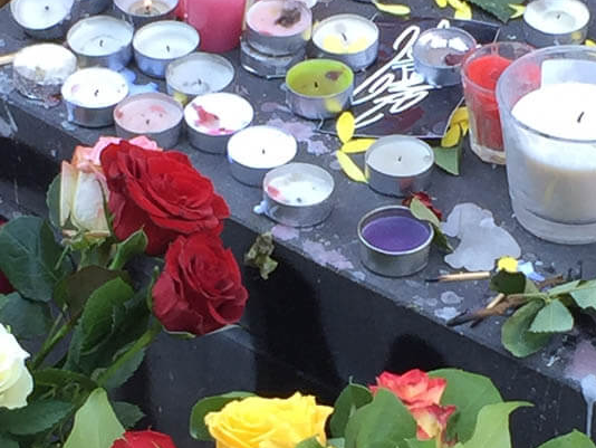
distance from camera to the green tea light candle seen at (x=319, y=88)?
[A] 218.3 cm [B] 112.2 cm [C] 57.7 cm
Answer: B
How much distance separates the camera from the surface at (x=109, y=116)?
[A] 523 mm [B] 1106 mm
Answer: B
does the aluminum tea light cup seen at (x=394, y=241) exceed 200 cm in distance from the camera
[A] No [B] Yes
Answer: A
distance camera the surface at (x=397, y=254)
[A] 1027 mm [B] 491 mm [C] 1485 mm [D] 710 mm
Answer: A
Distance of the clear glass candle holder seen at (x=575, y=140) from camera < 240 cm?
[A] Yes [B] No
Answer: A
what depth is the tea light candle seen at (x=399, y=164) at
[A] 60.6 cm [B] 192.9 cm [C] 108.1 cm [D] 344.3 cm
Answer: C
